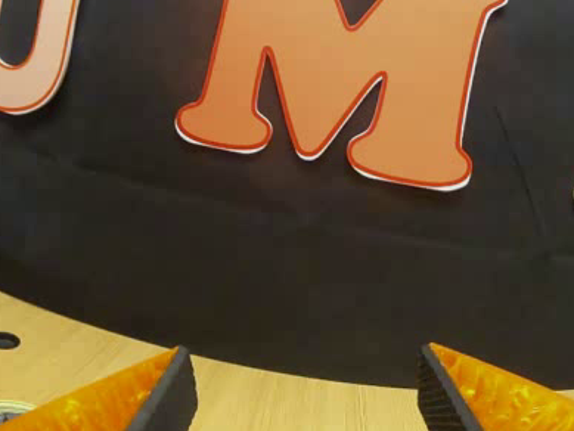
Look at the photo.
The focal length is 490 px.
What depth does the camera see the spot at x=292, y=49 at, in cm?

52.2 cm

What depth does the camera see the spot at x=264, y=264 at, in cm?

62.0 cm

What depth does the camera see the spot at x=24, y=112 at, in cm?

59.3 cm

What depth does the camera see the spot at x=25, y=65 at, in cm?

56.5 cm

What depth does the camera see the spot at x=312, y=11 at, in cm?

50.6 cm

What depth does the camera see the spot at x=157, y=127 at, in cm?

58.1 cm

